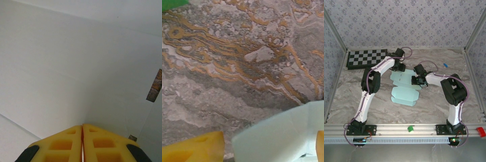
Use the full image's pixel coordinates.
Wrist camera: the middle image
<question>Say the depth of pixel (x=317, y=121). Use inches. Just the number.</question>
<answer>3.8</answer>
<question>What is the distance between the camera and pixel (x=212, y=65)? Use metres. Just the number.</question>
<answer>0.102</answer>
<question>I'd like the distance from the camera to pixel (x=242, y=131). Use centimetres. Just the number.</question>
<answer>10.6</answer>
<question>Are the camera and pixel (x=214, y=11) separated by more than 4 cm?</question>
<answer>Yes</answer>
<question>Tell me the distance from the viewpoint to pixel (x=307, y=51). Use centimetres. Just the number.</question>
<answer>9.5</answer>
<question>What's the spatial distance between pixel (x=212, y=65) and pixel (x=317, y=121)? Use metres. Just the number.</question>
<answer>0.070</answer>
